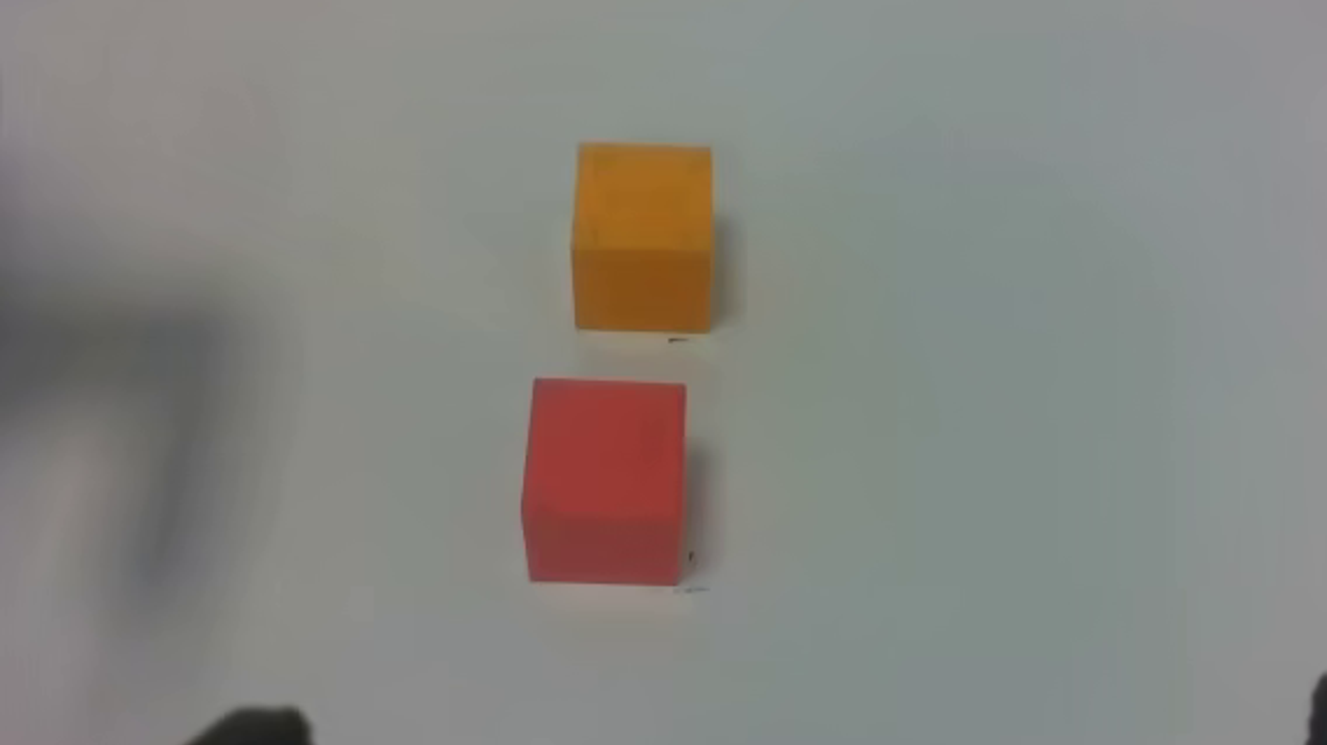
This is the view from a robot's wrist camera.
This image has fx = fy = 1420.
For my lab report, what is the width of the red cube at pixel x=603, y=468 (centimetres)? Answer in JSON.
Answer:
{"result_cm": 4.0}
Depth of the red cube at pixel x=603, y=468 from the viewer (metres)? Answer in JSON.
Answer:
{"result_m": 0.363}
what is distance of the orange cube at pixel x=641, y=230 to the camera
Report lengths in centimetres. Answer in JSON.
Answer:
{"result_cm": 41.2}
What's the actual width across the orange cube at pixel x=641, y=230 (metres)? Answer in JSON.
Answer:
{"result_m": 0.040}
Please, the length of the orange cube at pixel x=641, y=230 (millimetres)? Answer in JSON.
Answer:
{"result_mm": 56}
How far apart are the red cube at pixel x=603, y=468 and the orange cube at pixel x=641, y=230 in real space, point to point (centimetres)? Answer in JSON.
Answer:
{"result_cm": 8.3}
